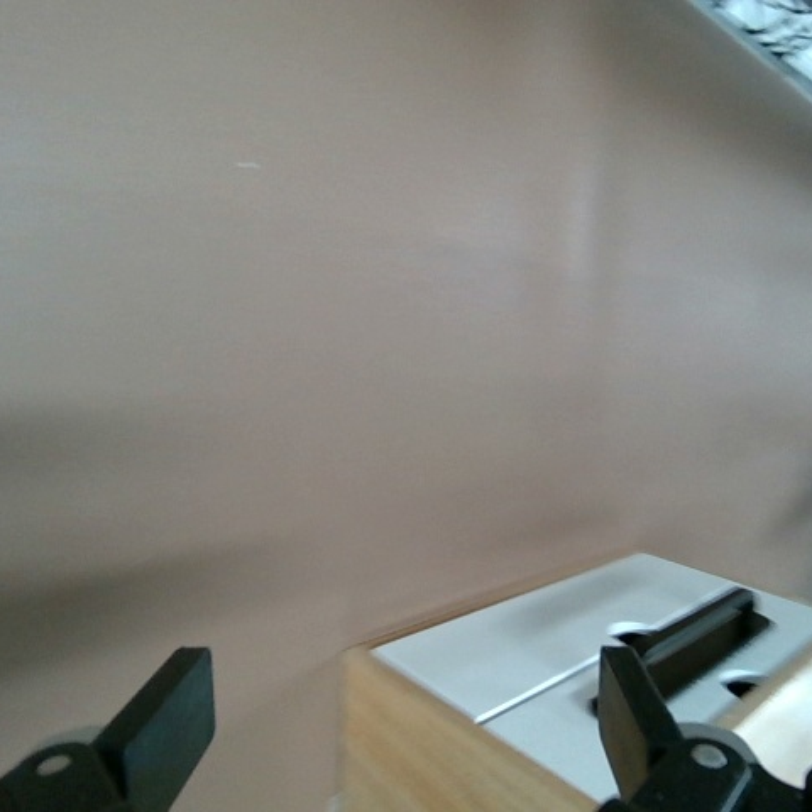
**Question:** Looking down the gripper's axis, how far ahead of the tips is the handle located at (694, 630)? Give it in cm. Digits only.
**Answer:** 25.6

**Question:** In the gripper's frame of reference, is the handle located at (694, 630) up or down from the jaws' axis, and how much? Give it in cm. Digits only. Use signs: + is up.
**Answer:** -10.3

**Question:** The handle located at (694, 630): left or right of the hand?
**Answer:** right

